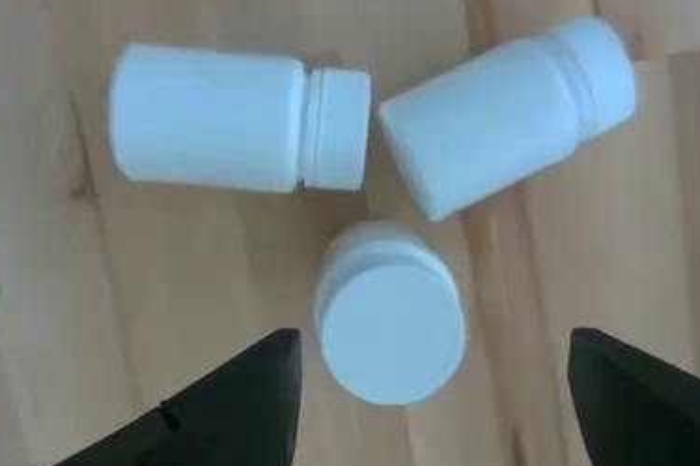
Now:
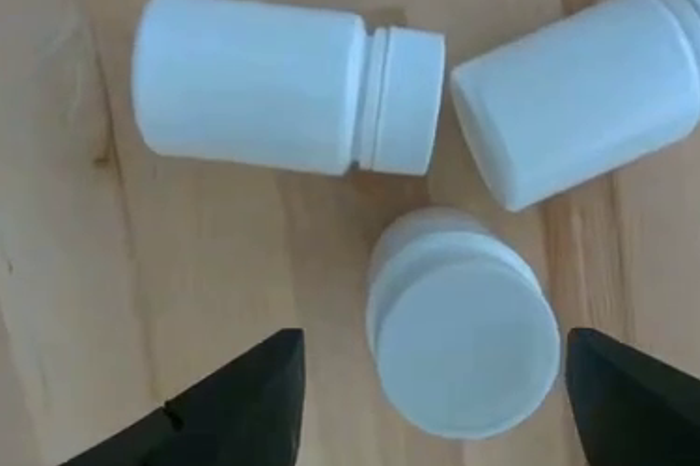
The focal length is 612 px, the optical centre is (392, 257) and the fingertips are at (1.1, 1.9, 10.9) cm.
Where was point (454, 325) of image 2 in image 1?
[384, 313]
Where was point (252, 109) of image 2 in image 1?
[213, 141]
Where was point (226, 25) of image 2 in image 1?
[189, 73]
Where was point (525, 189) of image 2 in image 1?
[443, 202]
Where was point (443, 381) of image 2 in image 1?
[377, 357]
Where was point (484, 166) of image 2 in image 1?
[410, 183]
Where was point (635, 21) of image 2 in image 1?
[522, 62]
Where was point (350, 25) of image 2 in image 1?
[291, 68]
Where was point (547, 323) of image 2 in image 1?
[455, 308]
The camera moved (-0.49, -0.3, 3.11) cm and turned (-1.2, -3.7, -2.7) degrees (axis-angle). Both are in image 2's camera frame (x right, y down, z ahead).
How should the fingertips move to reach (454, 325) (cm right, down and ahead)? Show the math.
Same point in image 1: (384, 313)
Lens distortion: small
With the camera's turn undone = (384, 313) rotated by (1.2, 3.7, 2.7) degrees = (421, 301)
Disparity in x = 421 - 454 = -33 px
Pixels from centre = 421 - 392 = 29 px
Depth = (focal length · move right - pixels from centre · move ahead) / disparity = (612 · (-0.49) - 29 · 3.11) / (-33) = (-299.88 - 90.19) / (-33) = -390.07 / (-33) = 11.8 cm
Right of the camera = (x - centre x) · depth / focal length = (454 - 392) · 11.8 / 612 = 1.2 cm
Down from the camera = (y - centre y) · depth / focal length = (325 - 257) · 11.8 / 612 = 1.3 cm
Offset = (right, down, depth) - fingertips = (1.2, 1.3, 11.8) - (1.1, 1.9, 10.9) = (0.1, -0.6, 0.9) cm
Would the fingertips close on that exact spot? maybe
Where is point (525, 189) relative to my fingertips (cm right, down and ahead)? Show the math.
Same point in image 1: (443, 202)
Lens distortion: small
With the camera's turn undone = (443, 202) rotated by (1.2, 3.7, 2.7) degrees = (486, 192)
Disparity in x = 486 - 525 = -39 px
Pixels from centre = 486 - 392 = 94 px
Depth = (focal length · move right - pixels from centre · move ahead) / disparity = (612 · (-0.49) - 94 · 3.11) / (-39) = (-299.88 - 292.34) / (-39) = -592.22 / (-39) = 15.2 cm
Right of the camera = (x - centre x) · depth / focal length = (525 - 392) · 15.2 / 612 = 3.3 cm
Down from the camera = (y - centre y) · depth / focal length = (189 - 257) · 15.2 / 612 = -1.7 cm
Offset = (right, down, depth) - fingertips = (3.3, -1.7, 15.2) - (1.1, 1.9, 10.9) = (2.2, -3.6, 4.3) cm
Would the fingertips close on that exact spot? no
